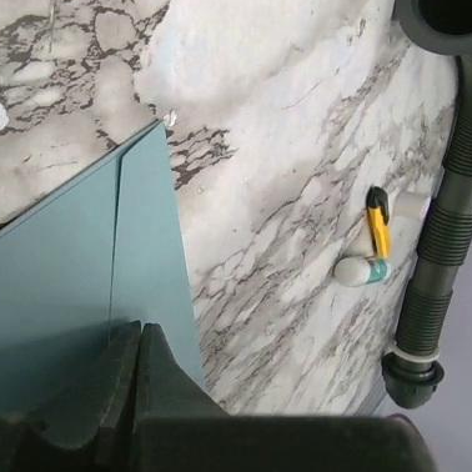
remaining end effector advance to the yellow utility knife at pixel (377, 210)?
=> The yellow utility knife at pixel (377, 210): 15.1 centimeters.
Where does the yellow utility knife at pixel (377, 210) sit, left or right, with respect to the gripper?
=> Right!
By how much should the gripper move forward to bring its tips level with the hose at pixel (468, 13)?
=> Roughly 15.3 centimeters.
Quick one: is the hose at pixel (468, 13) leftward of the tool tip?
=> No
